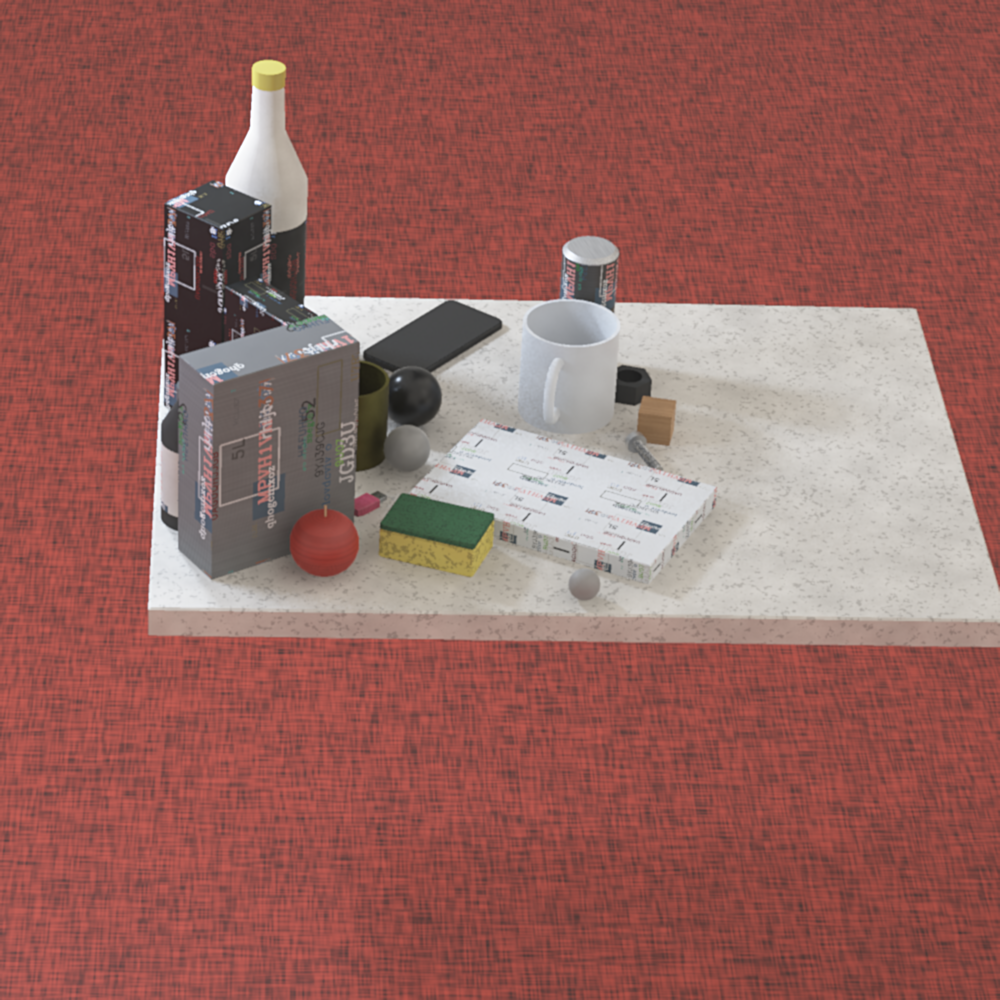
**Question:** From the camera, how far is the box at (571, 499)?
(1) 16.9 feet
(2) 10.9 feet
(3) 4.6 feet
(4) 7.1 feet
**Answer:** 2

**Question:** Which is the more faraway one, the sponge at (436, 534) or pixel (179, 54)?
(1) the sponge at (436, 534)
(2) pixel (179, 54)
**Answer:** 2

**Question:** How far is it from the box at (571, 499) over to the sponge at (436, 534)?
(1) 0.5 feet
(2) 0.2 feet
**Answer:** 1

